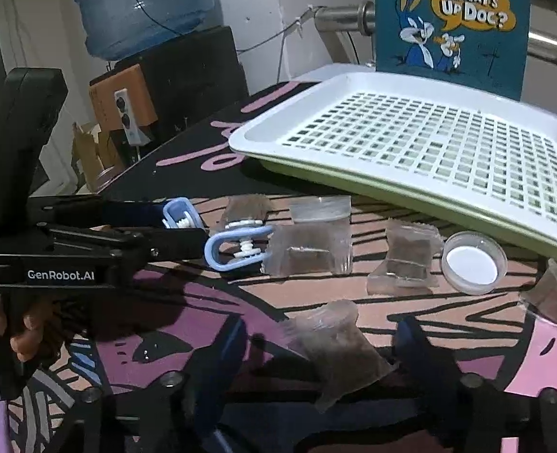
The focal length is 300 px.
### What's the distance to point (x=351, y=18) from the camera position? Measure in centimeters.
Approx. 48.7 cm

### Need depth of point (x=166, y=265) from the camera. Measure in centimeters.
Approx. 19.9 cm

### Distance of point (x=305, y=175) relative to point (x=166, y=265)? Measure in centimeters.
Approx. 12.3 cm

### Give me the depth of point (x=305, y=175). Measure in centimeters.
Approx. 22.6 cm

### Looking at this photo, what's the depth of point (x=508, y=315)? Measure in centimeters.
Approx. 11.9 cm

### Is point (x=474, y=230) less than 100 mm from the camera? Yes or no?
No

